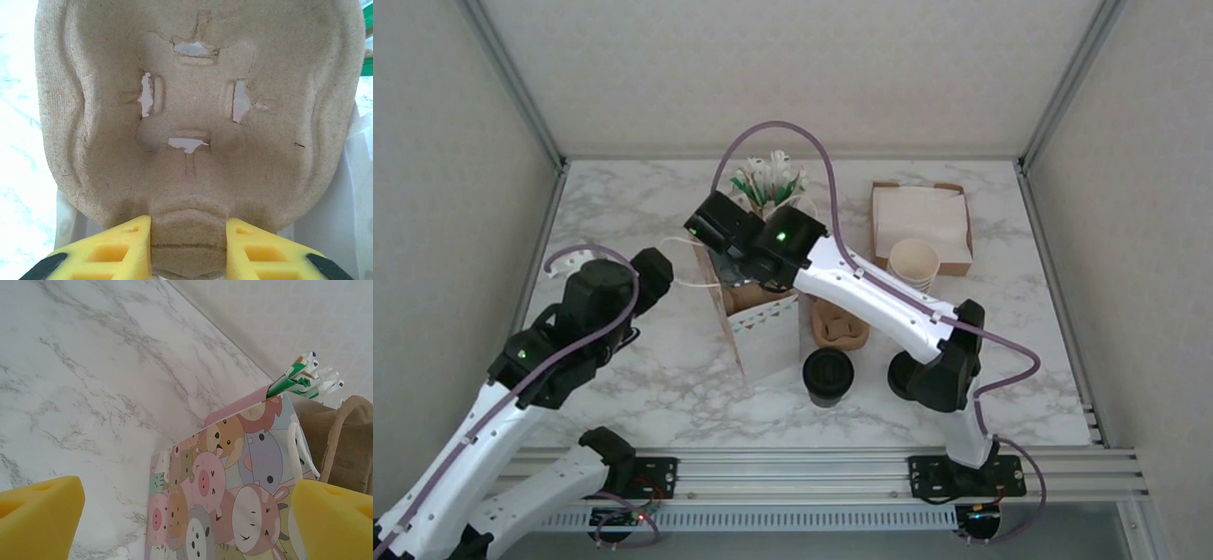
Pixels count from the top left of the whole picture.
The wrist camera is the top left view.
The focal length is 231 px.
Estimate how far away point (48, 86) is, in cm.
7.5
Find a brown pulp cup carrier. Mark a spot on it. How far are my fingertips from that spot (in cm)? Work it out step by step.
Where the fingertips would meet: at (187, 229), depth: about 9.3 cm
Brown pulp cup carrier: at (199, 111), depth: about 11.7 cm
Ahead = object depth - fingertip depth = 11.7 - 9.3 = 2.4 cm
Right of the fingertips: about 0.6 cm
Down from the fingertips: about -5.1 cm
Total distance = sqrt(ahead^2 + right^2 + down^2) = sqrt(2.4^2 + 0.6^2 + (-5.1)^2) = 5.7 cm
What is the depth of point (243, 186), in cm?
10.0
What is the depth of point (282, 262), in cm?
6.2
